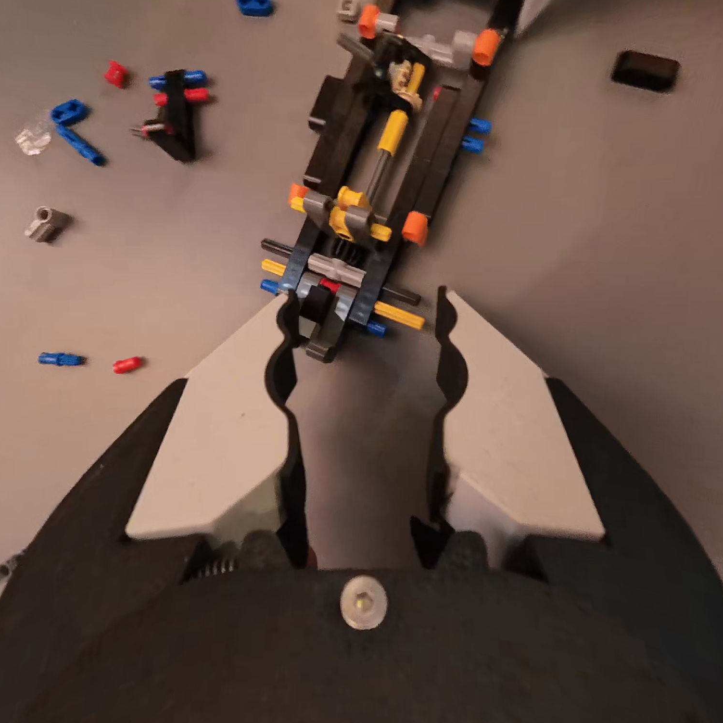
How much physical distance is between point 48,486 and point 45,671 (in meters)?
0.161

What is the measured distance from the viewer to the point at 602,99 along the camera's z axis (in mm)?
149

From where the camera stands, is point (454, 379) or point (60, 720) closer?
point (60, 720)

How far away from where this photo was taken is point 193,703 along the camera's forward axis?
44 millimetres

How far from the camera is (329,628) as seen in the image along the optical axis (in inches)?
1.95

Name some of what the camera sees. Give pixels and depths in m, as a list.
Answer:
- grey table [605, 271]: 0.152 m
- long black lego chassis [385, 151]: 0.150 m
- red pin [126, 364]: 0.166 m

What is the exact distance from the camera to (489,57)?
139mm

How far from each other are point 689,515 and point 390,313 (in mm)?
138

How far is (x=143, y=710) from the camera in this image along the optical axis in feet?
0.145

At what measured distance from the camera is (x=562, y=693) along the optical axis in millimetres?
45

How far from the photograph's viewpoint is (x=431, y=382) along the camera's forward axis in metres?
0.160

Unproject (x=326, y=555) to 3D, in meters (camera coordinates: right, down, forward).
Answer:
(-0.014, 0.078, 0.166)

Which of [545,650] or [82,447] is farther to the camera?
[82,447]

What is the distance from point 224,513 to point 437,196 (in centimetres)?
13.3

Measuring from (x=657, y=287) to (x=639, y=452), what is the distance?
2.57 inches

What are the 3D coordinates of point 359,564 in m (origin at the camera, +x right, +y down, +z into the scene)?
(-0.001, 0.081, 0.164)

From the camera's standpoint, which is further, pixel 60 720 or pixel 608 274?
pixel 608 274

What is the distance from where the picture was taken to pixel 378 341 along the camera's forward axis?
161 millimetres
